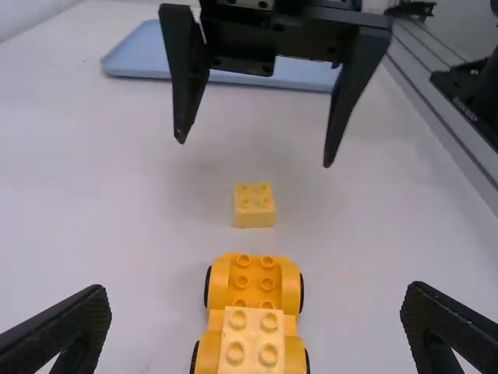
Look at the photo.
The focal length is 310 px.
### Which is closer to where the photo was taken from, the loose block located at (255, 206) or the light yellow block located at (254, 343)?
the light yellow block

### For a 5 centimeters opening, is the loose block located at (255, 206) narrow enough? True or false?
true

